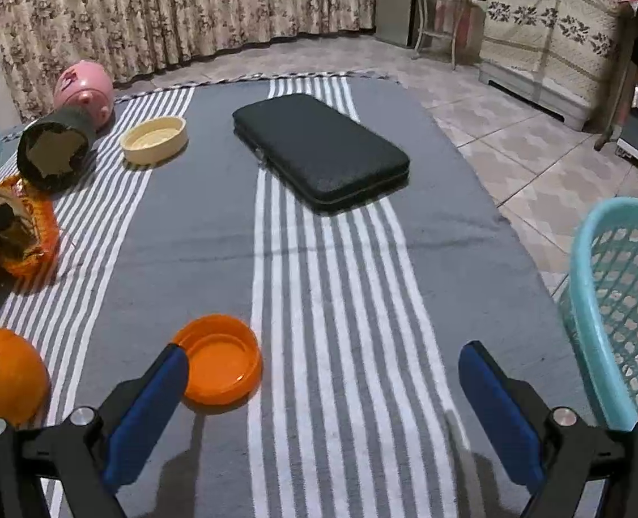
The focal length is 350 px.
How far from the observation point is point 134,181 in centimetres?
24.4

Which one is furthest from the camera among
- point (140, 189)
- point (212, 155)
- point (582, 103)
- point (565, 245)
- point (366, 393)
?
point (582, 103)

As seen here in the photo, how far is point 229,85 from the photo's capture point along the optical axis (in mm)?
362

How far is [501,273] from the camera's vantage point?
0.180 metres

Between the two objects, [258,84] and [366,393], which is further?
[258,84]

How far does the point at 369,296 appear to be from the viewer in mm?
171

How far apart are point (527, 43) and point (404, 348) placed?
6.684 ft

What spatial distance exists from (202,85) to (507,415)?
1.393ft

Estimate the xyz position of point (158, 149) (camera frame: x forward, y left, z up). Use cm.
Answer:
(25.1, 13.0, 8.8)

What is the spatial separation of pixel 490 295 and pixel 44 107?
251.3cm

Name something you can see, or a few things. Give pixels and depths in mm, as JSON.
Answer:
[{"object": "orange lid", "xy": [222, 365], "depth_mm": 140}]

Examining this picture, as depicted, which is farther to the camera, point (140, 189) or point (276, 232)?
point (140, 189)

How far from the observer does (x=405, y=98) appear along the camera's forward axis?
0.339m

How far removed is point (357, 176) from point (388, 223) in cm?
3.7

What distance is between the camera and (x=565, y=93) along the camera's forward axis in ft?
4.456

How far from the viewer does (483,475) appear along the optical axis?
0.107m

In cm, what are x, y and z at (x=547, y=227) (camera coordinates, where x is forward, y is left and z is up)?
(91.2, -70.5, 8.9)

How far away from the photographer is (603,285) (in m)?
0.246
